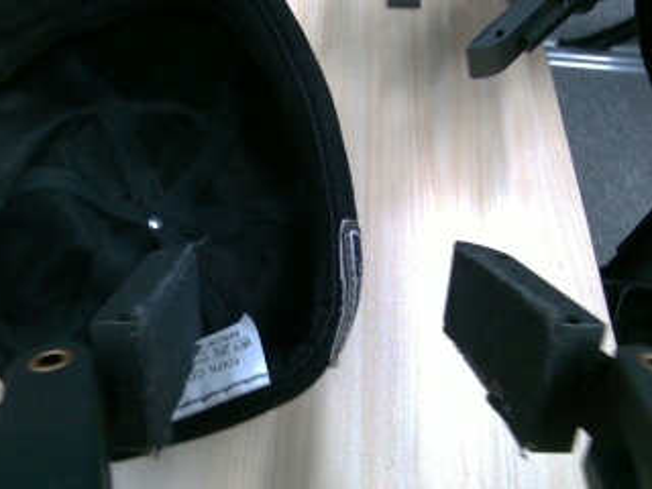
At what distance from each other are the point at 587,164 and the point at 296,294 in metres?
1.139

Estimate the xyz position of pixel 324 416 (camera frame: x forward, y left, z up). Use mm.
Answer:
(171, 1, -67)

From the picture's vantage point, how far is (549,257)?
21.0 centimetres

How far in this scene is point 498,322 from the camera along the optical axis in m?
0.089

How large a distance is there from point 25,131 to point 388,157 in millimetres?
167

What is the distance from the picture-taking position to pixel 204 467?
0.160m

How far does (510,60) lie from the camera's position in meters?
0.184

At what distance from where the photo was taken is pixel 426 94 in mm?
249

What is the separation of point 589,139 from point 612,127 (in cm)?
7.5

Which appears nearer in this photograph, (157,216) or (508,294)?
(508,294)

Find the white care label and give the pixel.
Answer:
[231,361]

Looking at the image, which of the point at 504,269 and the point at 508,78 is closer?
the point at 504,269

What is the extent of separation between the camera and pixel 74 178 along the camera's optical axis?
185 mm

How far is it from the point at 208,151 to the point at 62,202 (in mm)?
67

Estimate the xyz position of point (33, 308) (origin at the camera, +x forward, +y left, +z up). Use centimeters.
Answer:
(17.4, 12.2, -2.7)

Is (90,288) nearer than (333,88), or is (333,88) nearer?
(90,288)

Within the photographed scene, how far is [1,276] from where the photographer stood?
174 millimetres

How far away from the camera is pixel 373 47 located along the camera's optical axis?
10.31 inches
